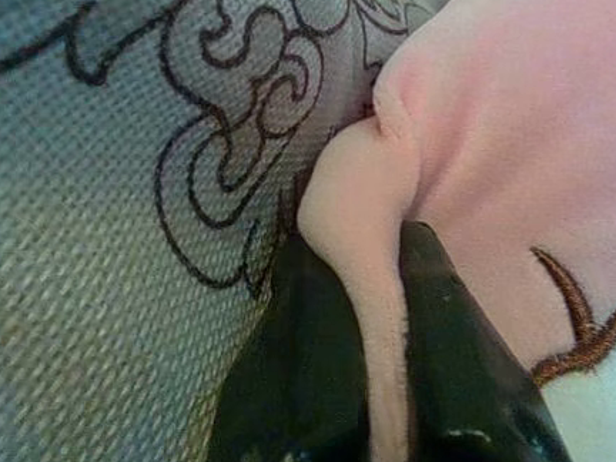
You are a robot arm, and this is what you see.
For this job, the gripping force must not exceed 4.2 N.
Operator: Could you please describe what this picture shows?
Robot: A close-up shows two dark gripper jaws around a fold of soft pink material, with a grey woven fabric bearing black swirls on the left and brown stitching on the right.
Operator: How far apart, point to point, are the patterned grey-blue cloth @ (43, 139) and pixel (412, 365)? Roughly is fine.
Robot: 46 mm
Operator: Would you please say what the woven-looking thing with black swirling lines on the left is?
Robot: A patterned grey-blue fabric
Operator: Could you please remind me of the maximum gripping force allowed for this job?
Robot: The maximum gripping force allowed is 4.2 N.
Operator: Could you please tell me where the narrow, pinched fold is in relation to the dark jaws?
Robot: Between the two jaws
